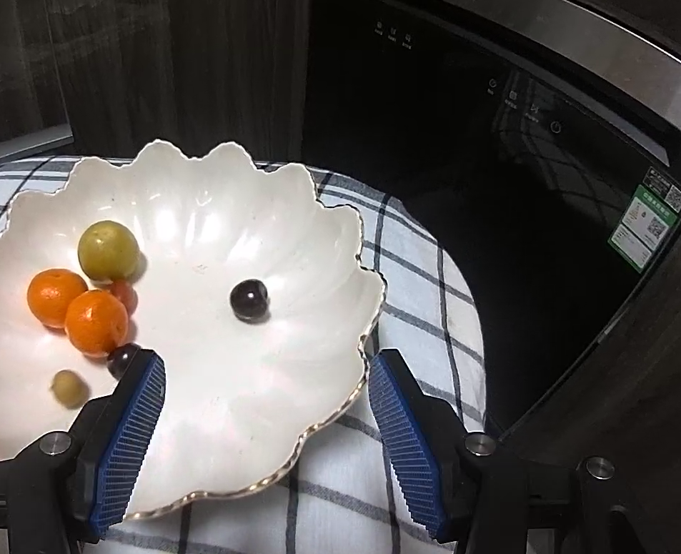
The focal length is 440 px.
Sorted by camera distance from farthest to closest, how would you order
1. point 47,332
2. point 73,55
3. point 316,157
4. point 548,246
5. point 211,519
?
point 316,157
point 73,55
point 548,246
point 47,332
point 211,519

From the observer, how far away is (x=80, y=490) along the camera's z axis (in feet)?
0.21

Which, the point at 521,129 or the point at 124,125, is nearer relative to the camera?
the point at 521,129

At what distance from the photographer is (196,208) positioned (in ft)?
1.11

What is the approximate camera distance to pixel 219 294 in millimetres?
315

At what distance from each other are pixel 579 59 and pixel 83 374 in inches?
17.98

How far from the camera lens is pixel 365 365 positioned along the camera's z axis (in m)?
0.22

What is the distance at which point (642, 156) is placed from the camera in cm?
29.2

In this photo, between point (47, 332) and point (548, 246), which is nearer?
point (47, 332)

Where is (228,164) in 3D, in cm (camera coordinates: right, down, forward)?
(-8.8, -9.0, 33.5)

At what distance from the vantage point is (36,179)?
0.38 metres

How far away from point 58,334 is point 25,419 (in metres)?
0.08

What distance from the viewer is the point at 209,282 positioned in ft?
1.05

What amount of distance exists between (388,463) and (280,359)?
3.81 inches

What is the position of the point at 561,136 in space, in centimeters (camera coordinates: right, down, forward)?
(21.0, -12.3, 35.9)

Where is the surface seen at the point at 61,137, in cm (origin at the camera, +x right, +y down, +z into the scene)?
(-42.3, -21.1, 55.1)

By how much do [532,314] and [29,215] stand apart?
1.664 ft

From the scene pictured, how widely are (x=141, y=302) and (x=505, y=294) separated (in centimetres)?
39.9

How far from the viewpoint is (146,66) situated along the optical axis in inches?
22.14

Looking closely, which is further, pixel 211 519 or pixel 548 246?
pixel 548 246

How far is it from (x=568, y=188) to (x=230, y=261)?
315 millimetres

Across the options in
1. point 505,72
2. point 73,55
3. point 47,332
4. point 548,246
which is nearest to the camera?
point 47,332

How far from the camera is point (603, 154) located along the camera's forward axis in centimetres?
32.6
